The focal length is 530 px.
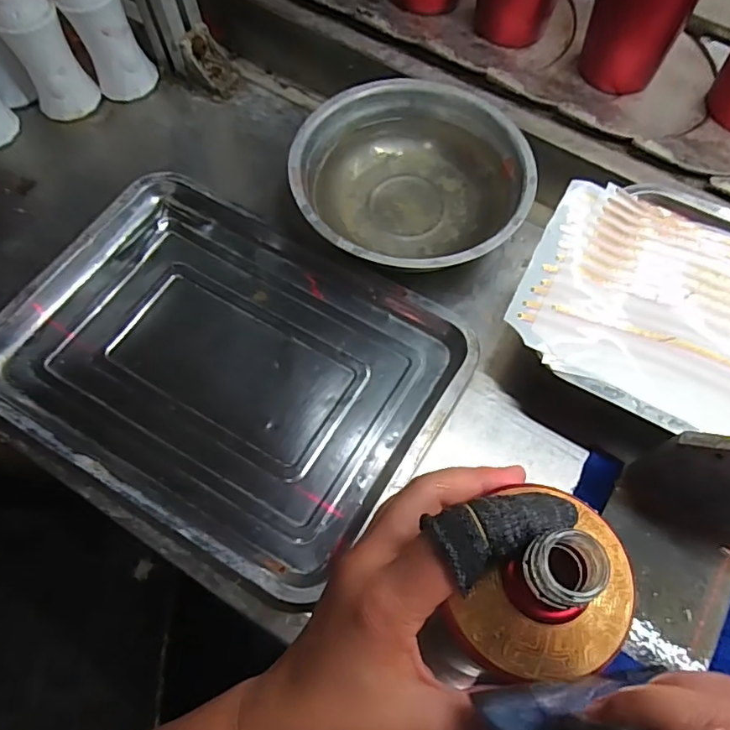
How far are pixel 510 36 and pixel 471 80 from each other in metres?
0.08

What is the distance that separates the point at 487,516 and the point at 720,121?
21.13 inches

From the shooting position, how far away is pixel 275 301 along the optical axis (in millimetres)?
460

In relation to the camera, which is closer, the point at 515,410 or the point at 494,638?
the point at 494,638

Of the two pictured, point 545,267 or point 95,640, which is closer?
point 545,267

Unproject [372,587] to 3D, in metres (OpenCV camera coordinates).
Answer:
(0.003, 0.083, 0.186)

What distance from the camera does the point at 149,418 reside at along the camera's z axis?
0.41m

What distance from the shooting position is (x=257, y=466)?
392 millimetres

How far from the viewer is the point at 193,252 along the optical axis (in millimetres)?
486

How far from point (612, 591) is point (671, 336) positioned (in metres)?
0.26

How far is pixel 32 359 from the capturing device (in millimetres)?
429

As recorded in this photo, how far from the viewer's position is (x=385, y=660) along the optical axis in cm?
17.8

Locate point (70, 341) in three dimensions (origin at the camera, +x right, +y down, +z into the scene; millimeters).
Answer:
(-243, -16, 442)

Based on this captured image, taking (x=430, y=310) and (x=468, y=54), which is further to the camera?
(x=468, y=54)

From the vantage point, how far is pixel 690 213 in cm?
43.6

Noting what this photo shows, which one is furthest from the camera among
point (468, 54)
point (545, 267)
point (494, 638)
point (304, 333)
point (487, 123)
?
point (468, 54)

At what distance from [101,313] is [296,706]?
14.79 inches

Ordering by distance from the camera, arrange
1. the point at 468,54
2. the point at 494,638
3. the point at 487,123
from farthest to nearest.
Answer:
the point at 468,54 → the point at 487,123 → the point at 494,638

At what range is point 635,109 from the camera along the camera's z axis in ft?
1.76

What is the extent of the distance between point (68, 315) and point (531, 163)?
410 mm

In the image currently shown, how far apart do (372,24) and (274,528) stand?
50.2 centimetres

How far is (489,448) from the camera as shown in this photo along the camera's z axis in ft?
1.31

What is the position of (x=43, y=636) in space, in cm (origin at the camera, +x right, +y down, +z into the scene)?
(-42.4, 36.0, 66.1)
